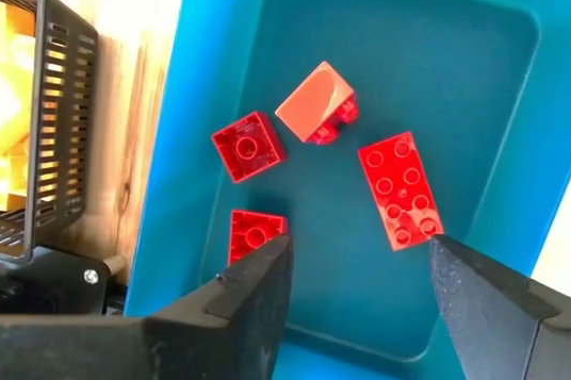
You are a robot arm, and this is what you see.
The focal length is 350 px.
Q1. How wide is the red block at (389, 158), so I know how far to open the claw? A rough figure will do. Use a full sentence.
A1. The physical width of the red block at (389, 158) comes out to 3 centimeters.

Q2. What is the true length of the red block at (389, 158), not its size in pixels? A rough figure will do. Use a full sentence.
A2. Measured end to end, the red block at (389, 158) is approximately 6 centimeters.

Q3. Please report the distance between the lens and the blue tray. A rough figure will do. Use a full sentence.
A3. The blue tray sits 21 centimeters from the camera.

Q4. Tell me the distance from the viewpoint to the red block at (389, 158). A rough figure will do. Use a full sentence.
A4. The red block at (389, 158) is at a depth of 19 centimeters.

